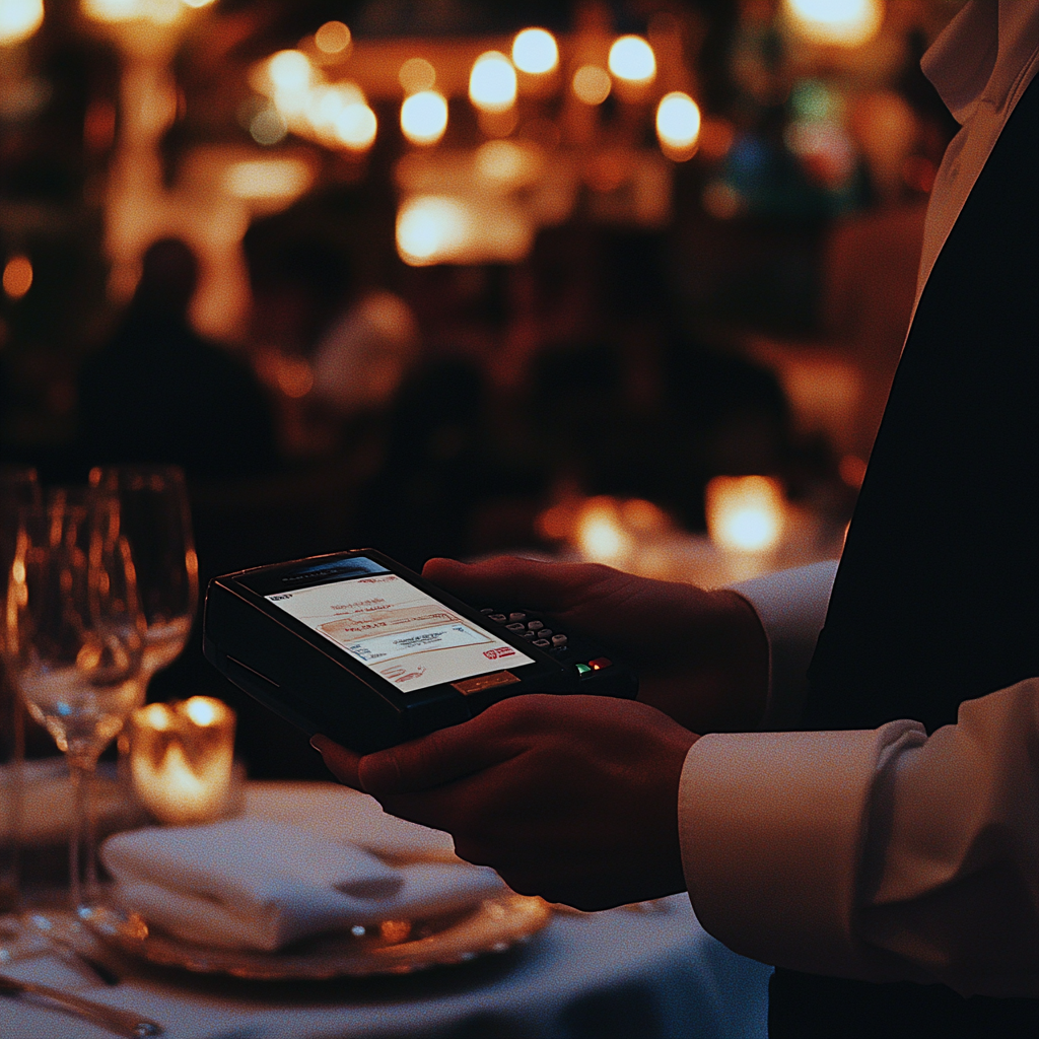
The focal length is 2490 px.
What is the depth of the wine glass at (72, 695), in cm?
123.7
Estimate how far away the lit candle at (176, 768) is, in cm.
134.4
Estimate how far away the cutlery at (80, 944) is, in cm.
116.0
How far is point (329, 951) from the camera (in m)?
1.133
